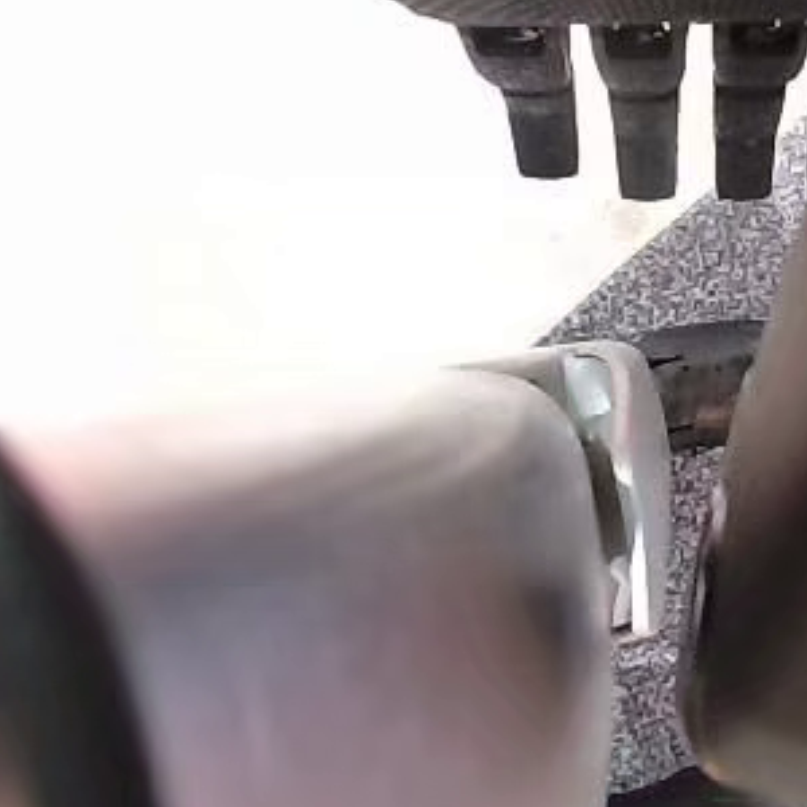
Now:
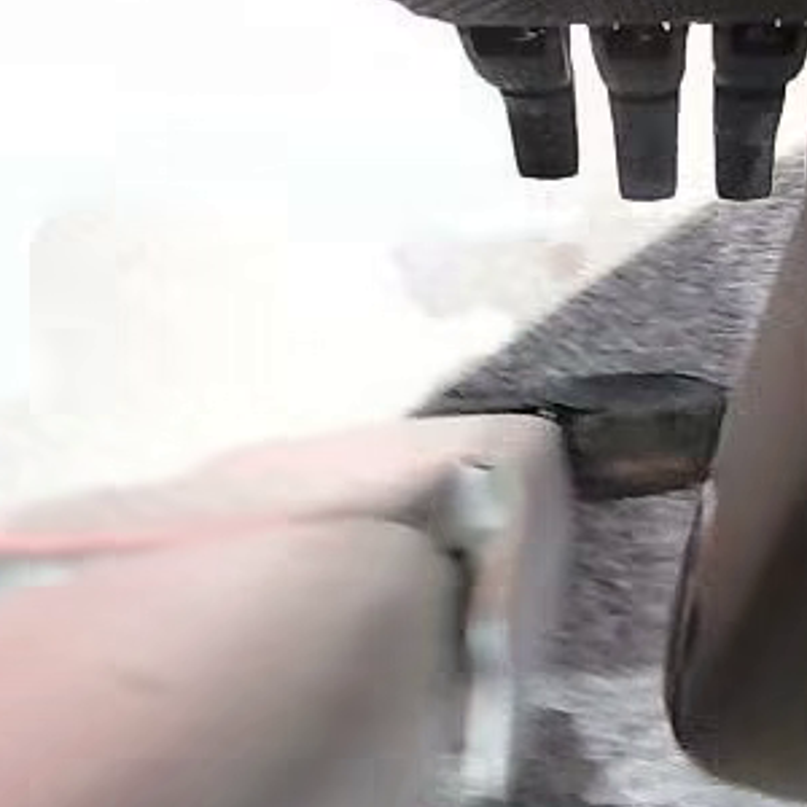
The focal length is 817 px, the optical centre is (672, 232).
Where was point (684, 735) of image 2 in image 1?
on the gripper
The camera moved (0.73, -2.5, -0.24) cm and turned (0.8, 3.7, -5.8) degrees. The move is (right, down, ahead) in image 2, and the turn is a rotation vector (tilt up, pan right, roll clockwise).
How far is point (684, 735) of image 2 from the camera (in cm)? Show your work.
Same point in image 1: it moves with the camera, so can't triangulate
Depth by eye: about 11.6 cm
